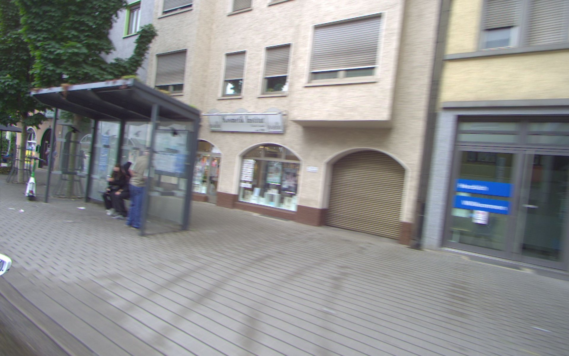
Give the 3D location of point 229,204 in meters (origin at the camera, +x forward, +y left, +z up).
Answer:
(11.23, 2.17, -0.68)

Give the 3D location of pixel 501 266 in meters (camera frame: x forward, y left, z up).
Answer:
(6.65, -4.90, -1.75)

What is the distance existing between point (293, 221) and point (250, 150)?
312 cm

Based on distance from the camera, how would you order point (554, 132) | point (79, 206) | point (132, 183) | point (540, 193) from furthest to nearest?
point (540, 193) > point (79, 206) > point (554, 132) > point (132, 183)

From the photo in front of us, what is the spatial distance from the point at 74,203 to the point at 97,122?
2.43m

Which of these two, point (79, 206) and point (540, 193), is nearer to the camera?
point (79, 206)

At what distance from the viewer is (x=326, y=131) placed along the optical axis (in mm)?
9300

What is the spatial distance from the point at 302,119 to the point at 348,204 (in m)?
3.00

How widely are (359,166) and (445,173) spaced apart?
252 centimetres

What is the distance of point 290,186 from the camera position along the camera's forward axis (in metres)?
10.8

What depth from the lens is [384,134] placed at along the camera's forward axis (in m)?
8.33

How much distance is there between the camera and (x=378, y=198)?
893cm

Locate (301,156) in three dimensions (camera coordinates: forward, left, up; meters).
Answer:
(9.71, -0.52, 0.95)

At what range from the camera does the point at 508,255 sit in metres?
6.93

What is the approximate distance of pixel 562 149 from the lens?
6.51m

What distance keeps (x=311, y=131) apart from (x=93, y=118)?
667 centimetres

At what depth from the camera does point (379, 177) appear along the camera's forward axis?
896 centimetres

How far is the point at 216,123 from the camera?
455 inches

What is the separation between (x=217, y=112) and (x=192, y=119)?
5.08m

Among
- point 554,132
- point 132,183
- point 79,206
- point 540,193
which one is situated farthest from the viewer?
point 540,193

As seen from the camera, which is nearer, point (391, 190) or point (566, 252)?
point (566, 252)

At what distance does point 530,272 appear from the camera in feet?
20.8

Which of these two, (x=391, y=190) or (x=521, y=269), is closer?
(x=521, y=269)
